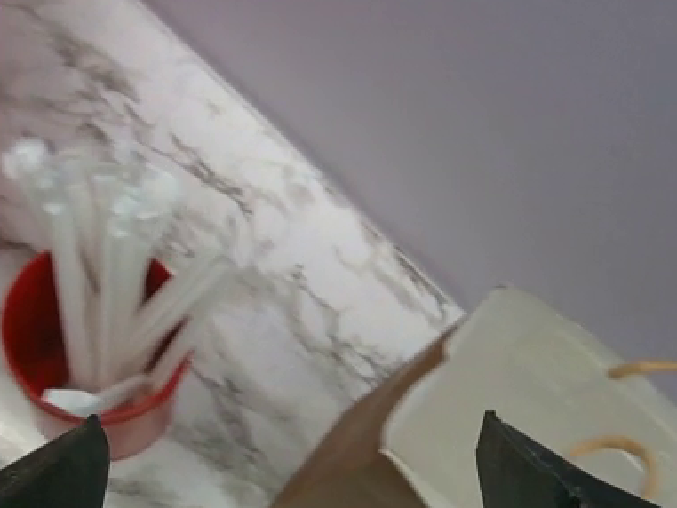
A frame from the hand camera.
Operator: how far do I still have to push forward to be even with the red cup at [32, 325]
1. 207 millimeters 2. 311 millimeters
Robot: 1
